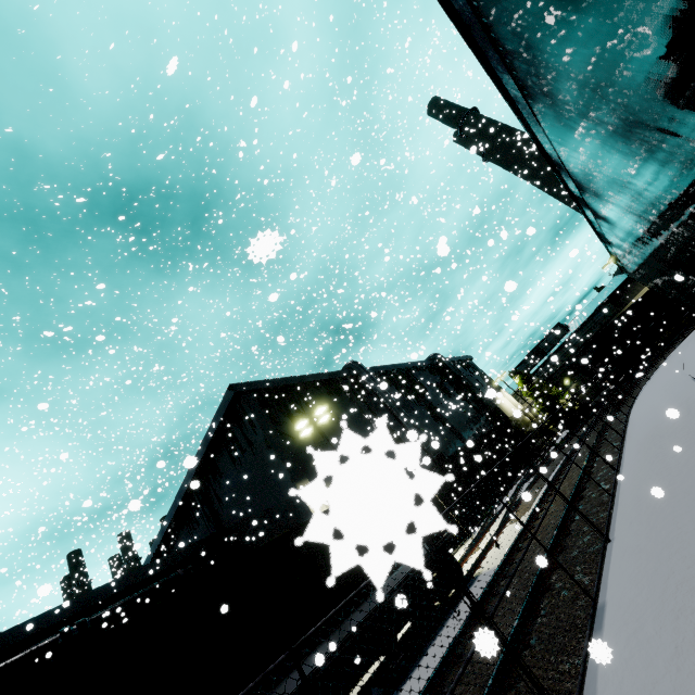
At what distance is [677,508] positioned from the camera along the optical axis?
5.66m

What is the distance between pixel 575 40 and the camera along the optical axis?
4.76 ft

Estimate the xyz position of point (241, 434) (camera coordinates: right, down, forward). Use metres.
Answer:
(-7.27, 6.00, 23.86)

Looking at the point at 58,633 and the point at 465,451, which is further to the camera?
the point at 465,451

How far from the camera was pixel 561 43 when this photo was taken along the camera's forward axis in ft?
5.00

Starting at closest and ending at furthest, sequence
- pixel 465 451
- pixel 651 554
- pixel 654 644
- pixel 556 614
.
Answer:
pixel 654 644, pixel 651 554, pixel 556 614, pixel 465 451

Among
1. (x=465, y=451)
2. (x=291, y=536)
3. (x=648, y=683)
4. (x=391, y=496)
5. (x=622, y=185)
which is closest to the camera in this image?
(x=391, y=496)

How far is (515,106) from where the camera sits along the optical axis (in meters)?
2.66

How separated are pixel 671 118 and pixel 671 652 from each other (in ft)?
16.1

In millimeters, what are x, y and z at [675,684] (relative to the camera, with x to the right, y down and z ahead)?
(3098, 3180, 3277)

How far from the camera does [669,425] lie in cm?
1041

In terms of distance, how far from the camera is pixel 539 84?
2021 millimetres

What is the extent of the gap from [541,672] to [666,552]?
7.66 ft

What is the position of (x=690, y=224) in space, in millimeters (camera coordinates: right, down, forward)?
(2783, -1001, 2822)

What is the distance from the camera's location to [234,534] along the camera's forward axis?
24859 millimetres

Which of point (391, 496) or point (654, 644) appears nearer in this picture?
point (391, 496)

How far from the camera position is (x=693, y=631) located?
3.57 m

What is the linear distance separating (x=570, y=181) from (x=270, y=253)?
3991 millimetres

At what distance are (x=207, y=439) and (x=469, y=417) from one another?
1094 inches

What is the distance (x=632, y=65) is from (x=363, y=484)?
6.42 ft

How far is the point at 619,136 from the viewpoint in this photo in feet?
6.74

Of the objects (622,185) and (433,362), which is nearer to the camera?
(622,185)

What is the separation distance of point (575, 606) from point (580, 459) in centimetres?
1175
